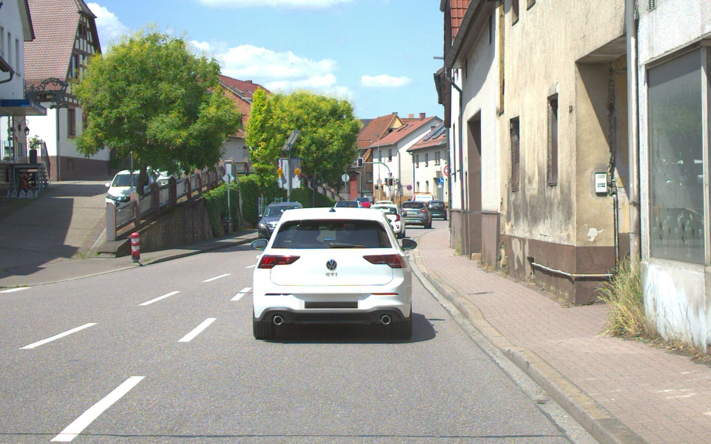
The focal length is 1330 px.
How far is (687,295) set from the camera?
38.4 feet

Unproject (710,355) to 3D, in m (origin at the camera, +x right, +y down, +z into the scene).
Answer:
(2.86, 1.07, 10.73)

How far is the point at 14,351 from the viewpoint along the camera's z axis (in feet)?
43.8

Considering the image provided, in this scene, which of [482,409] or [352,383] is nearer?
[482,409]

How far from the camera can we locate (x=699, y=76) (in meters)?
11.3

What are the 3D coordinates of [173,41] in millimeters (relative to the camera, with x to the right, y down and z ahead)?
(-6145, -6079, 45067)

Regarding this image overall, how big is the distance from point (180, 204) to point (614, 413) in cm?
4290

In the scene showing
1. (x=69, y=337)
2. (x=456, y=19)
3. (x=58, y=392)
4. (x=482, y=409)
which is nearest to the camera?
(x=482, y=409)

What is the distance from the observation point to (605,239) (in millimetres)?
16570

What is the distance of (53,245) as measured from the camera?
3925 cm

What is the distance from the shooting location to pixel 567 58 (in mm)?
18067

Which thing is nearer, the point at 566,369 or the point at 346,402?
the point at 346,402

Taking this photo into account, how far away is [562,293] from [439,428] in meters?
9.85

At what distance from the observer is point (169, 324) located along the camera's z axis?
53.7 feet

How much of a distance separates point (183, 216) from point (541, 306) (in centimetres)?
3095

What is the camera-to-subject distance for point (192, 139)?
4329 cm

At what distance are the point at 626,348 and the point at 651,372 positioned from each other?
5.71 feet

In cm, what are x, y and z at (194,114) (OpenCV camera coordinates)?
(-534, -352, 4417)

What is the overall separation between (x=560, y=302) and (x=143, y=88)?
28390 mm

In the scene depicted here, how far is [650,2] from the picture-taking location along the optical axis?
509 inches

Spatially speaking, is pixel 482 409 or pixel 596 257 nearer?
pixel 482 409

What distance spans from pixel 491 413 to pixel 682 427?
1732 millimetres

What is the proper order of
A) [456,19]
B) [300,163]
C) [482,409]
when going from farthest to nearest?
[300,163], [456,19], [482,409]
